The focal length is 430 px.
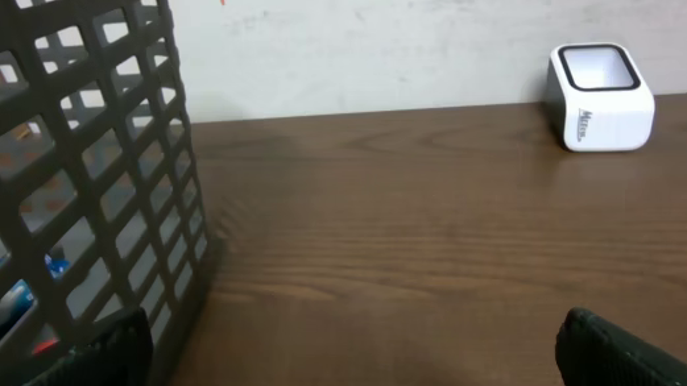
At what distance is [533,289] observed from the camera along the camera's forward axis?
31.1cm

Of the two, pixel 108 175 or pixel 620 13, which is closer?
pixel 108 175

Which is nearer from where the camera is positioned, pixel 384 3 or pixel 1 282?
pixel 1 282

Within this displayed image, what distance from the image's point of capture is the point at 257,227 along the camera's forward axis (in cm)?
40.2

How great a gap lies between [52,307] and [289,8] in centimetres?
47.1

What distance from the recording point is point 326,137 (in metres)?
0.549

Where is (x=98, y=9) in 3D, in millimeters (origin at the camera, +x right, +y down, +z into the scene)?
(-104, -78, 180)

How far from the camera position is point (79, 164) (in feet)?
0.574

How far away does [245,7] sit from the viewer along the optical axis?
0.542 meters

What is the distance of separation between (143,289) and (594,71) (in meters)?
0.489

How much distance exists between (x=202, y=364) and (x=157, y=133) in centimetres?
15.2

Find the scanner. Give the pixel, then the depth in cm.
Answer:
(600, 99), 43.4 cm

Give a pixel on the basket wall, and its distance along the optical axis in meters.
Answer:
[71, 166], 0.169 meters

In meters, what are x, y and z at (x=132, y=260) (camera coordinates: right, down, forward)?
(-0.106, 0.034, 0.218)

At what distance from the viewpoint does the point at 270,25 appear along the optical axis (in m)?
0.552

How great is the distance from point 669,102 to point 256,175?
1.774 feet

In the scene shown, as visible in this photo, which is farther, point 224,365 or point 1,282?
point 224,365

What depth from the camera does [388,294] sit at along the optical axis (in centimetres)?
31.9

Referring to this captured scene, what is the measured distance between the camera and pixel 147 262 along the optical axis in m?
0.245
